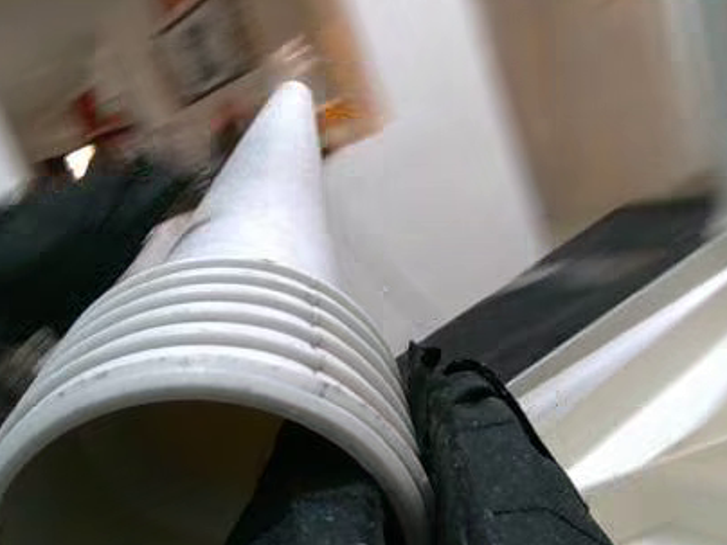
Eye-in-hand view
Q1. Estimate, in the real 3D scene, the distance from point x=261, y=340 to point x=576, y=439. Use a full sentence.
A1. The estimated distance from point x=576, y=439 to point x=261, y=340 is 0.343 m.

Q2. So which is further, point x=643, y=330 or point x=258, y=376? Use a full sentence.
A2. Between point x=258, y=376 and point x=643, y=330, the one that lies farther from the camera is point x=643, y=330.

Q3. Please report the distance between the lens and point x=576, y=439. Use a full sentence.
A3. In camera coordinates, point x=576, y=439 has a depth of 0.381 m.

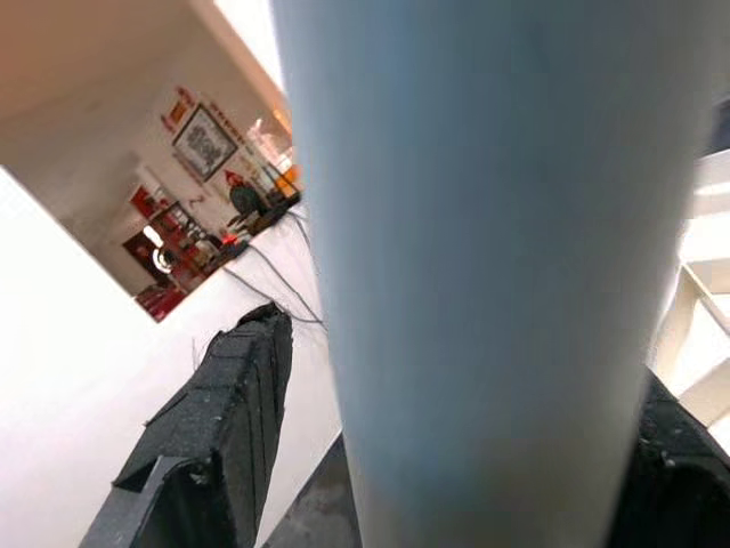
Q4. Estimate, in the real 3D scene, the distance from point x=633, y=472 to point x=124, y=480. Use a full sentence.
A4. The estimated distance from point x=124, y=480 to point x=633, y=472 is 0.069 m.

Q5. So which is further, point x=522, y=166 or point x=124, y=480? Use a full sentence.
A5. Between point x=124, y=480 and point x=522, y=166, the one that lies farther from the camera is point x=124, y=480.

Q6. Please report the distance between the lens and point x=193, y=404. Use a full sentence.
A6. In camera coordinates, point x=193, y=404 has a depth of 0.070 m.

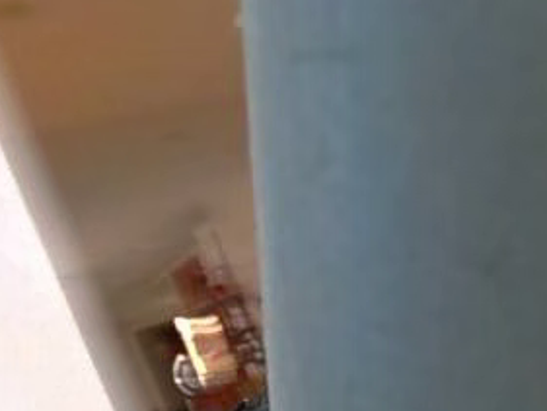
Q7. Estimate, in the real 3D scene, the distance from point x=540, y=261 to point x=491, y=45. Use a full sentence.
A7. The estimated distance from point x=491, y=45 to point x=540, y=261 is 0.013 m.

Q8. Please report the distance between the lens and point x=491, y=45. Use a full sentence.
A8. In camera coordinates, point x=491, y=45 has a depth of 0.047 m.

